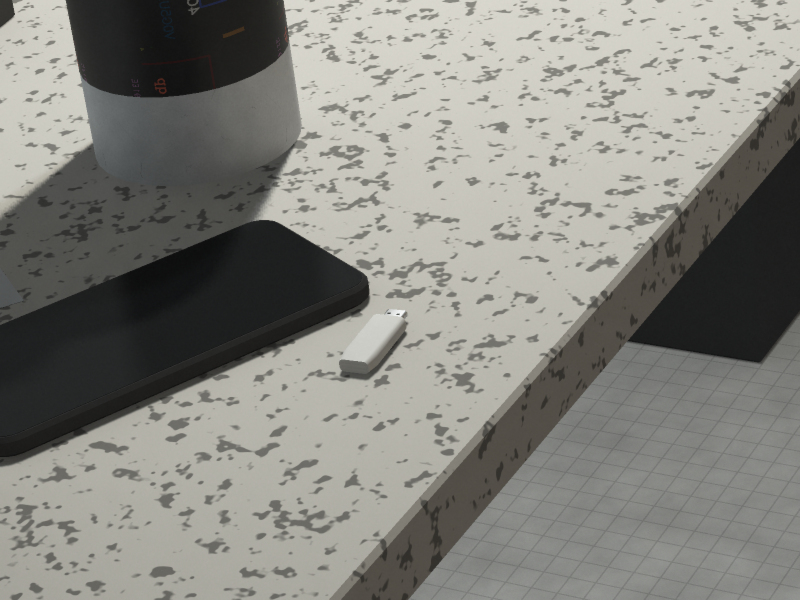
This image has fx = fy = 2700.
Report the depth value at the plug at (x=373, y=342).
96.1 centimeters
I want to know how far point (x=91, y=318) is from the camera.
99.6 centimeters
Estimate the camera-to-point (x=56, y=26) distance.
126.8 centimeters
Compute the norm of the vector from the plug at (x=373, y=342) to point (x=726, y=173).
18.9 centimeters
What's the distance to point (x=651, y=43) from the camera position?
117.2 centimeters
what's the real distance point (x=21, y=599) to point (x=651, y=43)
44.2 centimeters
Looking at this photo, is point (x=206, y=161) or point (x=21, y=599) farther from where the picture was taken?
point (x=206, y=161)
